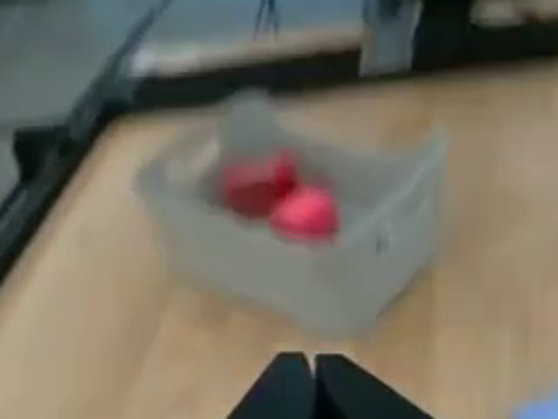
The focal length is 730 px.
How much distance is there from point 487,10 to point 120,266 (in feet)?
1.536

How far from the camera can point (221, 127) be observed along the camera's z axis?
59.0cm

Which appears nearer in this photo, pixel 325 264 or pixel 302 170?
pixel 325 264

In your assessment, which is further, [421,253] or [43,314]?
[43,314]

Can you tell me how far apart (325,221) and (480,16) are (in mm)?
365

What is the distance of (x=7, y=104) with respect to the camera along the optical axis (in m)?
3.311

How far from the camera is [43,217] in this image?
26.38 inches

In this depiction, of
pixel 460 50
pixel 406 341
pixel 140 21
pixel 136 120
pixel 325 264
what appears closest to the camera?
pixel 325 264

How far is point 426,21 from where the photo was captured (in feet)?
2.509

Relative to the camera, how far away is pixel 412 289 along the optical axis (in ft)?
1.605

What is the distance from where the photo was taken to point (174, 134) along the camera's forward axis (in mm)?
756

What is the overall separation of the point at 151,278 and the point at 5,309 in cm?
12.2

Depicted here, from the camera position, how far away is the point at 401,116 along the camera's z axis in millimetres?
685

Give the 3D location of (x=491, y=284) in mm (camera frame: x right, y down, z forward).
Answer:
(137, 49, 477)

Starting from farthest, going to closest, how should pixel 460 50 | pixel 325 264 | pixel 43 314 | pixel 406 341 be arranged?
pixel 460 50 > pixel 43 314 > pixel 406 341 > pixel 325 264

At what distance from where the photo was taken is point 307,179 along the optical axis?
0.581 meters

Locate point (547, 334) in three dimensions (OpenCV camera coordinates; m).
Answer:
(0.158, 0.074, 0.433)

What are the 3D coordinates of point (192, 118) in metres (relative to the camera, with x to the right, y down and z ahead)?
(-0.093, -0.096, 0.775)

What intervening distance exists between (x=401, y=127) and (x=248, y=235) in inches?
10.70

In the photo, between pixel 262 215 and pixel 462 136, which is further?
pixel 462 136

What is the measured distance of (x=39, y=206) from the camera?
0.672m

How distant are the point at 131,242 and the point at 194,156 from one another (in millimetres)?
89

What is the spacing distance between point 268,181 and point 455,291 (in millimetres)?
162
